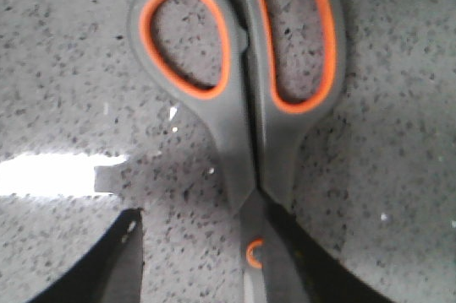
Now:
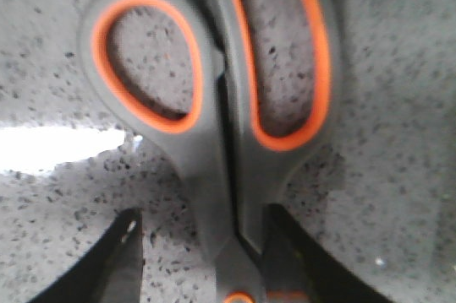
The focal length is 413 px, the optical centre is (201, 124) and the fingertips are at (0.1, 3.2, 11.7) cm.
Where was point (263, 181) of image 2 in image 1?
[280, 141]
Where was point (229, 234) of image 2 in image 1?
[252, 187]
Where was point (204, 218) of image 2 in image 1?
[230, 175]
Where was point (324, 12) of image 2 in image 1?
out of view
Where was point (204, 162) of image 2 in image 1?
[230, 126]
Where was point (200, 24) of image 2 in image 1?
[227, 7]
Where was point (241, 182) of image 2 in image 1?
[261, 142]
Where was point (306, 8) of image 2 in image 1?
out of view
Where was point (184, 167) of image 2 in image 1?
[214, 129]
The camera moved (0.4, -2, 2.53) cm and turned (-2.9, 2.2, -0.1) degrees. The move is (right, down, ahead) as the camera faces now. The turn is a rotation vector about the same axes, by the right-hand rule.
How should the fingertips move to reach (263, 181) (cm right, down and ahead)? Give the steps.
Same point in image 1: (280, 141)
Lens distortion: small
Corrected for the turn = (280, 141) rotated by (2.9, -2.2, 0.1) degrees = (264, 120)
Disparity in y = 120 - 181 = -61 px
Pixels from centre = 120 - 124 = -4 px
Depth = (focal length * move down - pixels from centre * move ahead) / disparity = (413 * (-2) - (-4) * 2.53) / (-61) = (-826 - (-10.12)) / (-61) = -815.88 / (-61) = 13.4 cm
Right of the camera = (x - centre x) * depth / focal length = (263 - 201) * 13.4 / 413 = 2.0 cm
Down from the camera = (y - centre y) * depth / focal length = (181 - 124) * 13.4 / 413 = 1.8 cm
From the fingertips = (right, down, depth) - fingertips = (2.0, 1.8, 13.4) - (0.1, 3.2, 11.7) = (1.9, -1.4, 1.7) cm
Would closing now pinch that exact spot? no
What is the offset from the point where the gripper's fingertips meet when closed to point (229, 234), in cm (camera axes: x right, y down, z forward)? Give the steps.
Same point in image 1: (252, 187)
Lens distortion: small
Corrected for the turn = (252, 187) rotated by (2.9, -2.2, 0.1) degrees = (236, 166)
Disparity in y = 166 - 234 = -68 px
Pixels from centre = 166 - 124 = 42 px
Depth = (focal length * move down - pixels from centre * move ahead) / disparity = (413 * (-2) - 42 * 2.53) / (-68) = (-826 - 106.26) / (-68) = -932.26 / (-68) = 13.7 cm
Right of the camera = (x - centre x) * depth / focal length = (229 - 201) * 13.7 / 413 = 0.9 cm
Down from the camera = (y - centre y) * depth / focal length = (234 - 124) * 13.7 / 413 = 3.6 cm
From the fingertips = (right, down, depth) - fingertips = (0.9, 3.6, 13.7) - (0.1, 3.2, 11.7) = (0.8, 0.4, 2.0) cm
Would closing now pinch that exact spot? no
